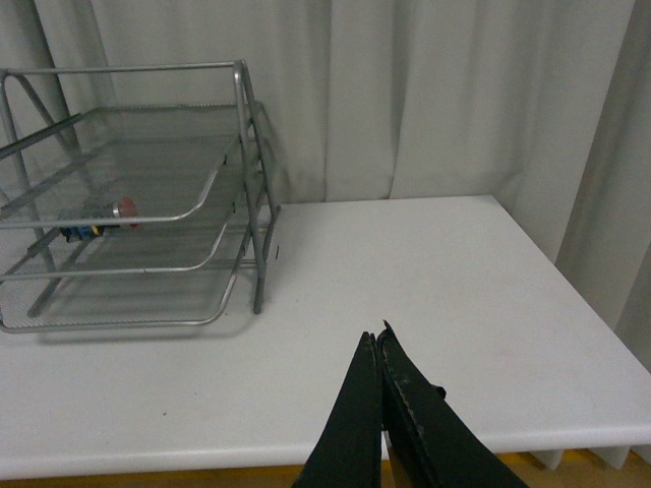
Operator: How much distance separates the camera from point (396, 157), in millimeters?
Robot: 672 millimeters
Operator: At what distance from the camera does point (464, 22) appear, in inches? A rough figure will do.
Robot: 22 inches
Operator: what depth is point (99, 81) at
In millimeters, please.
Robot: 587 millimeters
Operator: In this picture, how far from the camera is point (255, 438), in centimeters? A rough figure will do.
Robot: 35 centimeters
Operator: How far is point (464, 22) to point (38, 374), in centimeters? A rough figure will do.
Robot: 68 centimeters
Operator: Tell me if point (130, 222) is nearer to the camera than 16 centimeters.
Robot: No
